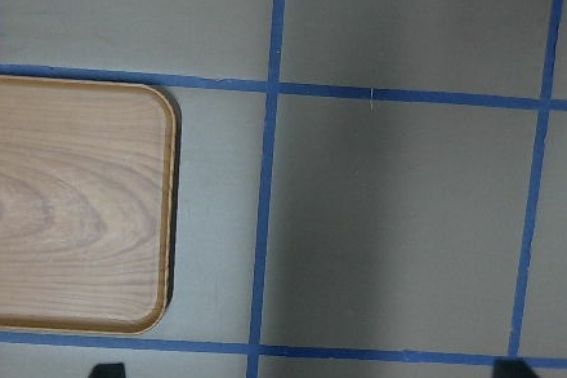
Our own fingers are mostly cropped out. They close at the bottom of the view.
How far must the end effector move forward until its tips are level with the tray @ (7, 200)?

Approx. 36.3cm

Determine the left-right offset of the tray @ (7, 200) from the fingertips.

Left: 23.3cm

